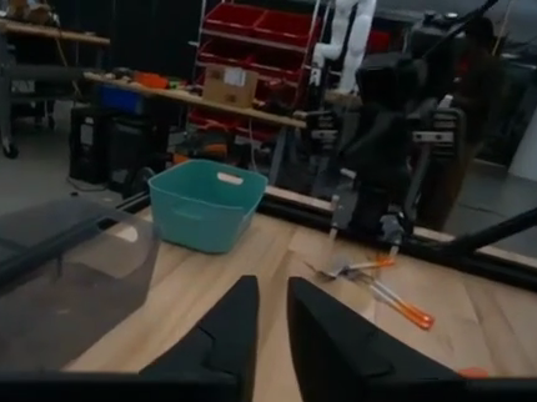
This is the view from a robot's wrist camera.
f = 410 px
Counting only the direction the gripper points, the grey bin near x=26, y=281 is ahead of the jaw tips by 29.0 centimeters.
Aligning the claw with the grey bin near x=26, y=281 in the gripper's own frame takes 24.2 centimeters left and 14.6 centimeters down.
